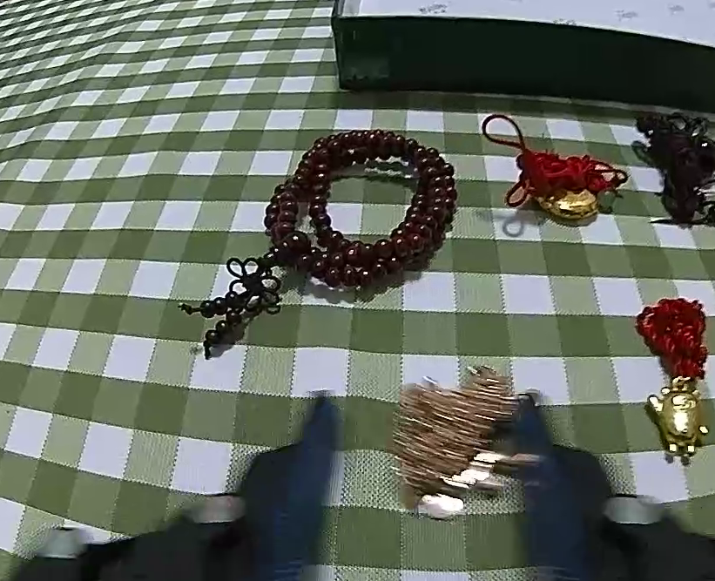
Operator: The green tray seen at (603, 64) is how far from the camera?
Robot: about 19.9 cm
Operator: The dark clip seen at (685, 168) is how far from the camera?
Robot: about 16.5 cm
Operator: The red tassel charm seen at (677, 377) is how far from the camera?
Robot: about 12.5 cm
